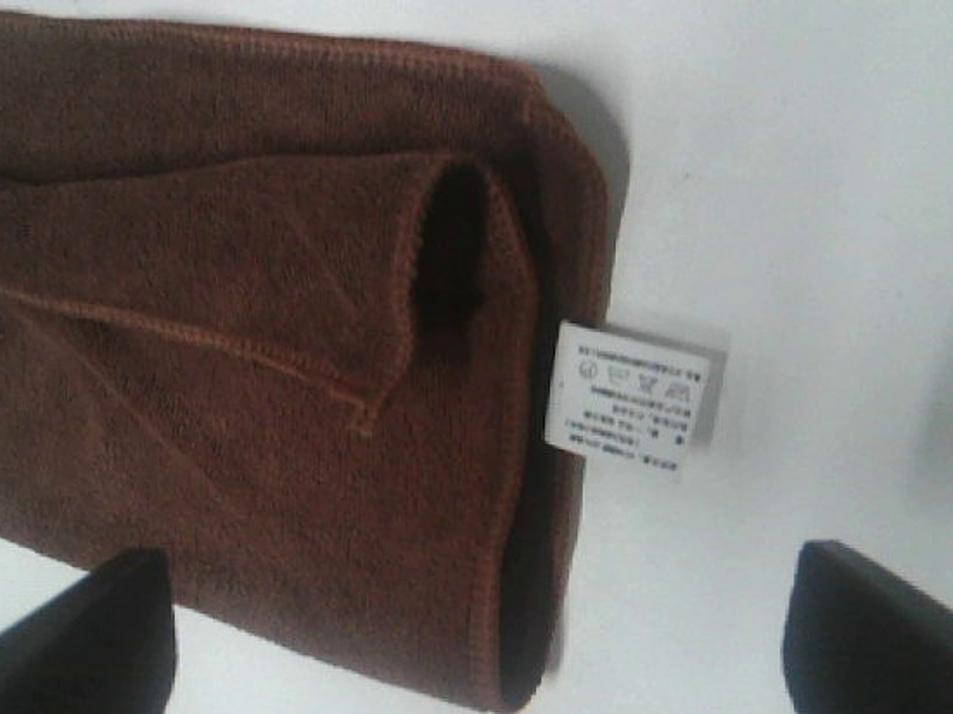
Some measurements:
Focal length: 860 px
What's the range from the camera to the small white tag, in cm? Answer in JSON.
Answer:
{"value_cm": 17.2}
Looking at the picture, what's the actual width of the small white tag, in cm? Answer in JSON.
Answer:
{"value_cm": 2.9}
